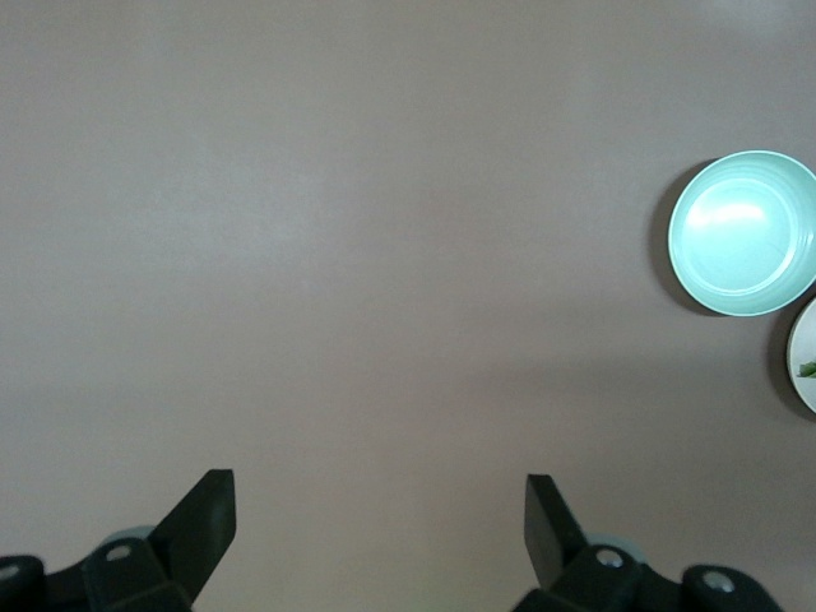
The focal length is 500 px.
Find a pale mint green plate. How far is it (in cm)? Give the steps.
Position in the image: (745, 231)
Opposite edges: (741, 152), (741, 316)
Size in the image = 316 - 152 = 164 px
Real size ≈ 19.9 cm
Depth = focal length · real size / size in the image = 500 · 19.9 / 164 = 60.7 cm
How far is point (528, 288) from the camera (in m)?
0.624
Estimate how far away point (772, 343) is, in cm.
63.2
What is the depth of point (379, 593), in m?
0.671
